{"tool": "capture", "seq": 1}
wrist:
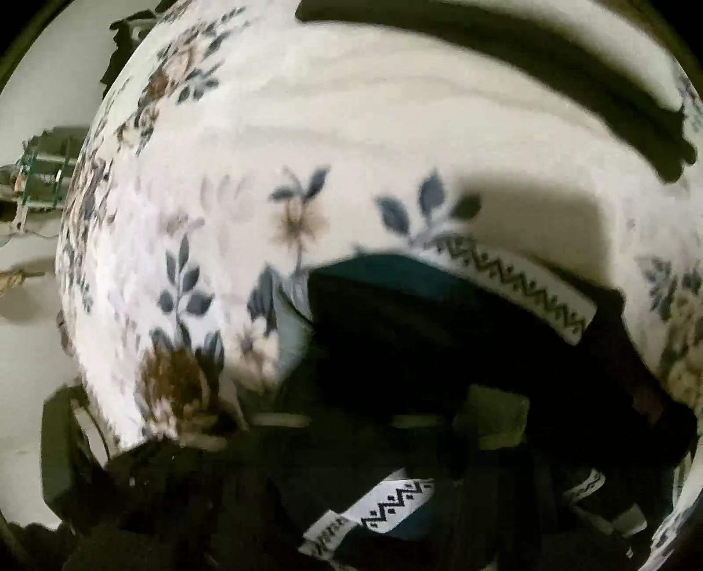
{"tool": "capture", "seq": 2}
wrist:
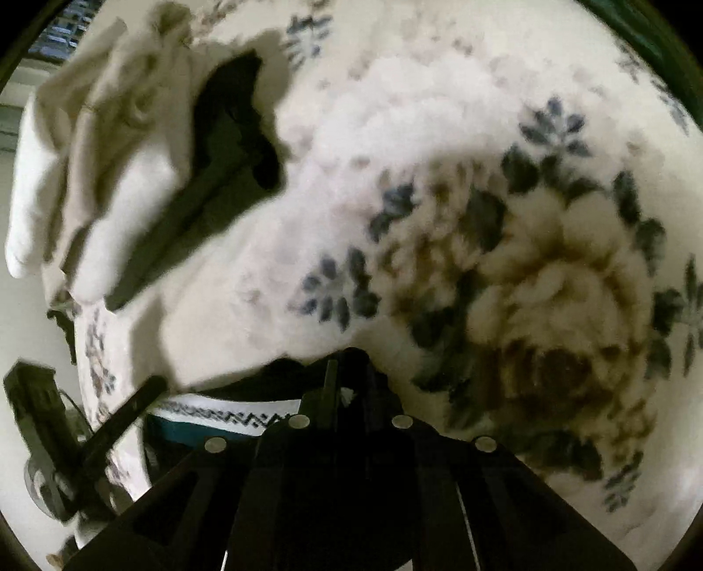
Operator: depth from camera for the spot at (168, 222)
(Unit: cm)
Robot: 17.6 centimetres
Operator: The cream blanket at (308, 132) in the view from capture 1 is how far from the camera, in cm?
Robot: 13.7 centimetres
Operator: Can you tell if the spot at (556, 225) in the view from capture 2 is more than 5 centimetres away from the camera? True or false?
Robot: true
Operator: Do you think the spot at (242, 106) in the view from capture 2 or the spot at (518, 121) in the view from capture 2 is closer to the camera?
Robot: the spot at (518, 121) in the view from capture 2
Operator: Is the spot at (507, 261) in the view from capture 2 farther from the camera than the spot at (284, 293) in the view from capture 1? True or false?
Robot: false
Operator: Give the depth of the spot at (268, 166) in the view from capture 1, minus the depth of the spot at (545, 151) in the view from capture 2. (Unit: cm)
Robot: 4.1 centimetres
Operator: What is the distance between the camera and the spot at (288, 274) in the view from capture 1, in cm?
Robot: 14.8 centimetres
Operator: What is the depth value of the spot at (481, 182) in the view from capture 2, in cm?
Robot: 12.4 centimetres
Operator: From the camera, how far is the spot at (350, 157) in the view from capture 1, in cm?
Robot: 13.3 centimetres
